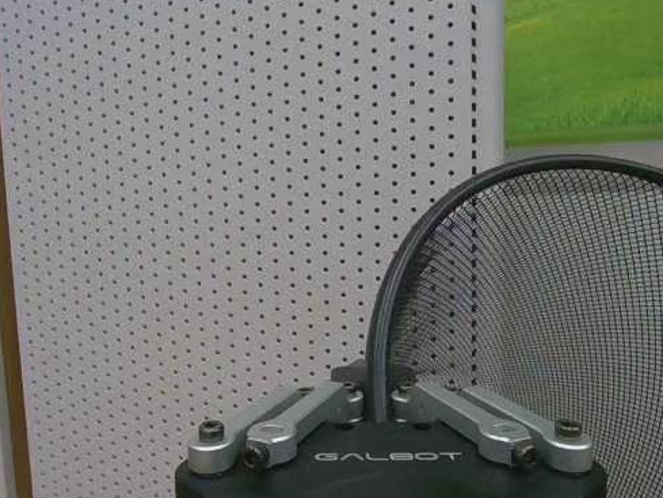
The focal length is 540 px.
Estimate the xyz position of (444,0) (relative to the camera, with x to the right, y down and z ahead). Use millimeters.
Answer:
(99, -218, 463)

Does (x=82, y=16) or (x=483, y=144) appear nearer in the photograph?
(x=483, y=144)

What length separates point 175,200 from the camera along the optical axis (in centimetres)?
54.8

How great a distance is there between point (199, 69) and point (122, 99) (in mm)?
92

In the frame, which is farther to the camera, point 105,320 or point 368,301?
point 105,320

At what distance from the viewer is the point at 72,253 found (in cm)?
59.1

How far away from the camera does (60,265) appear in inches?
23.57

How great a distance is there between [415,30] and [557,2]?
553mm

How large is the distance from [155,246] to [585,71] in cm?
74.9

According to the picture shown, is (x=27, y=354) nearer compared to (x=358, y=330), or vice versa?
(x=358, y=330)

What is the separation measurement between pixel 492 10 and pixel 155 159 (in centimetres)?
35.5

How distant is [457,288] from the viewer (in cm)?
47.6

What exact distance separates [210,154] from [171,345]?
0.206 meters

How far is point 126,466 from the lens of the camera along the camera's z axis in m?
0.602

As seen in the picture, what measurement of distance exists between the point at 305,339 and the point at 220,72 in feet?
0.905

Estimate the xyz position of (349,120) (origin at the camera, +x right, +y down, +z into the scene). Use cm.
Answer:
(1.6, -11.9, 49.2)

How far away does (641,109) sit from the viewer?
862 mm

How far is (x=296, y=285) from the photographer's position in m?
0.519

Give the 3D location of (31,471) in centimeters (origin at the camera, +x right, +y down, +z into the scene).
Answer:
(-36.8, 27.3, 65.1)

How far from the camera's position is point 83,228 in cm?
58.3

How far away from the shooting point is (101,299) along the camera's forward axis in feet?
1.926
